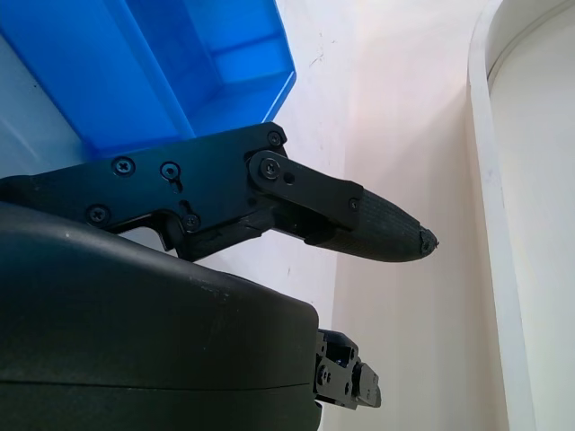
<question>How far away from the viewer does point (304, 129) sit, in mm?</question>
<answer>474</answer>
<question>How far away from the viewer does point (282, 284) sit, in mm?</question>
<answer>414</answer>
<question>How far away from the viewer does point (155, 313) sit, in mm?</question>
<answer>59</answer>
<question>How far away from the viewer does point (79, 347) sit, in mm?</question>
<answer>51</answer>
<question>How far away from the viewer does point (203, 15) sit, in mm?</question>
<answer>255</answer>
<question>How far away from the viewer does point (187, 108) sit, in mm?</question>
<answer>259</answer>
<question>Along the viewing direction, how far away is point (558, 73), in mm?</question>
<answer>636</answer>
